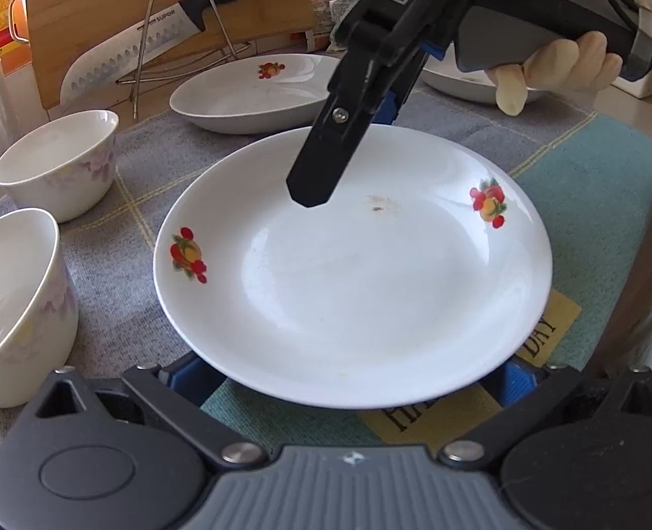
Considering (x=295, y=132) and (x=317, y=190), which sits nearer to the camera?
(x=317, y=190)

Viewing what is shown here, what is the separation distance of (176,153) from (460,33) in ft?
0.79

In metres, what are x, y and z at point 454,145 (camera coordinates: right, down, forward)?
(0.073, -0.069, 0.202)

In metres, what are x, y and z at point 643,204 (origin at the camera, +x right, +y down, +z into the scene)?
(0.252, -0.046, 0.221)

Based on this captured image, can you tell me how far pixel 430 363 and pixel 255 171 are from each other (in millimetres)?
142

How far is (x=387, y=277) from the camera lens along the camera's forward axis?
17.4 cm

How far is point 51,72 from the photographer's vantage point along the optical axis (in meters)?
0.29

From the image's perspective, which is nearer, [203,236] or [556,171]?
[203,236]

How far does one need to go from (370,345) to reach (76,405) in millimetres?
109

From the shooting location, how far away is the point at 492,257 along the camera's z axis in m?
0.17

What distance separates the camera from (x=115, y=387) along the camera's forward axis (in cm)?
8.9

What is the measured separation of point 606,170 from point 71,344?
0.40 meters

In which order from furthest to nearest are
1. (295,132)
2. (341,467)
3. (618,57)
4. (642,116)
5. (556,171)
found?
(642,116), (556,171), (295,132), (618,57), (341,467)

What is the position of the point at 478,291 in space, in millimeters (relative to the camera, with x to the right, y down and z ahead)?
(67, 12, 157)

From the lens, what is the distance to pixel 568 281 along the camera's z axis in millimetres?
174

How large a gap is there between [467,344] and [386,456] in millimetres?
84

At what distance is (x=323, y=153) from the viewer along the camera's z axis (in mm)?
132

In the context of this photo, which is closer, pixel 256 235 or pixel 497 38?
pixel 497 38

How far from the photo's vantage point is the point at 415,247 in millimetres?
185

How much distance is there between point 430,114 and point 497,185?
176 mm

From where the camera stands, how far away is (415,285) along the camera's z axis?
16.9 cm

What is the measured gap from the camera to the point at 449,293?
16.3 cm

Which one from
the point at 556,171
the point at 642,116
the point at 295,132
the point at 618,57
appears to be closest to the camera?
the point at 618,57
